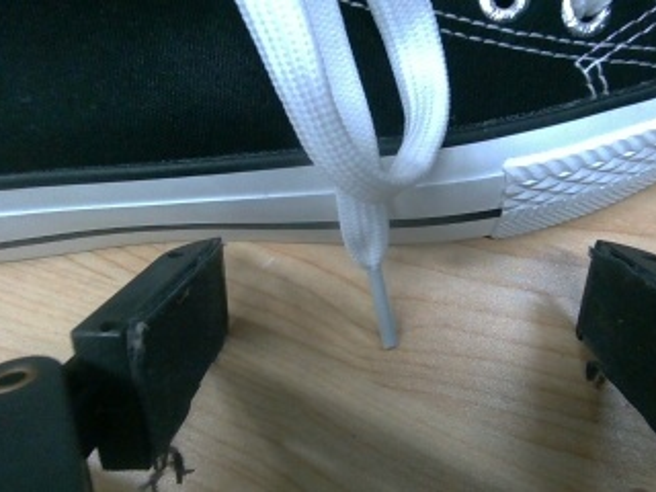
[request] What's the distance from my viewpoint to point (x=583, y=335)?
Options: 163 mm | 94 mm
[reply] 94 mm
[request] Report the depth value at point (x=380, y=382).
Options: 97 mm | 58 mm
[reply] 97 mm
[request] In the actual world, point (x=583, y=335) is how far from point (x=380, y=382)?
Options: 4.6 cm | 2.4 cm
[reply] 4.6 cm
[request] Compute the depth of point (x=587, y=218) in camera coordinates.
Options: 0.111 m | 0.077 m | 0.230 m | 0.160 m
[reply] 0.111 m
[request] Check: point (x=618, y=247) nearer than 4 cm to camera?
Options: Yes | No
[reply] No
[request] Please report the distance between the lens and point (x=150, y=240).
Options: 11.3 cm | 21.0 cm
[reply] 11.3 cm
